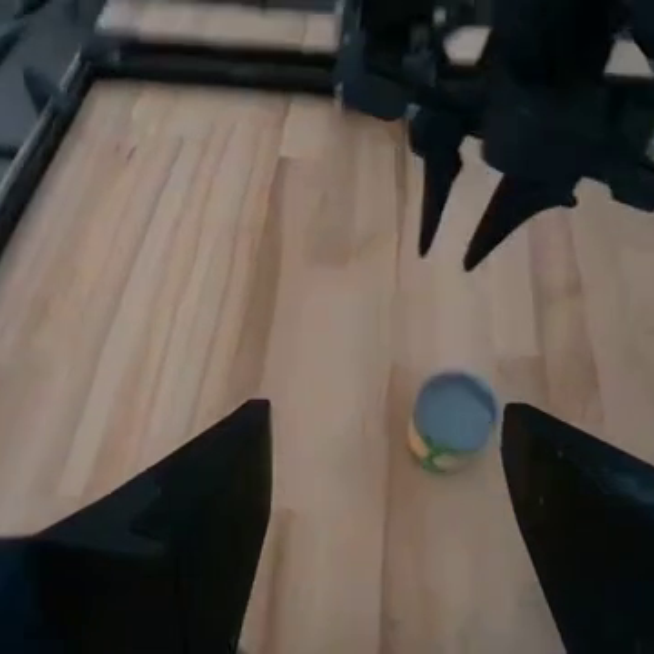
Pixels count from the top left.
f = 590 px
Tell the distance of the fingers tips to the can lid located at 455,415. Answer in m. About 0.343 m from the can lid located at 455,415.
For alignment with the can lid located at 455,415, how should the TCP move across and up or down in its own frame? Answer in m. The alignment correction needed for the can lid located at 455,415 in gripper coordinates is 0.069 m right and 0.154 m down.
